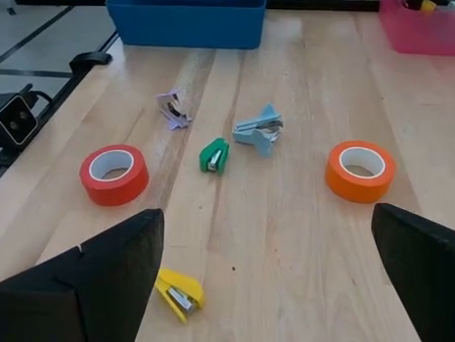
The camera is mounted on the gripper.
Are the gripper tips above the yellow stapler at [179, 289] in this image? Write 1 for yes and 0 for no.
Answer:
1
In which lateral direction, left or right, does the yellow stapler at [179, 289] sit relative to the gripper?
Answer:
left
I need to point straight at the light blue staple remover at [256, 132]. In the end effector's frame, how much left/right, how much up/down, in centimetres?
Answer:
right: 1.0 cm / down: 3.8 cm
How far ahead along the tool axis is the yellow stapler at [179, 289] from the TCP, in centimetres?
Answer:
9.3 cm
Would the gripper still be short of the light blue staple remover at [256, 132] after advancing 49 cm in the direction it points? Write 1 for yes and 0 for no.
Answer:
0
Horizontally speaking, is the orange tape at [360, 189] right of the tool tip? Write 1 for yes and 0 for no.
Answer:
1
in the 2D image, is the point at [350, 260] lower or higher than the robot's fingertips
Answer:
lower
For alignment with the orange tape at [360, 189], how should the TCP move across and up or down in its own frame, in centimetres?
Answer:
right: 10.1 cm / down: 7.2 cm
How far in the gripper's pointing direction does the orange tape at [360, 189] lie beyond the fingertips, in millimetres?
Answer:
172 mm
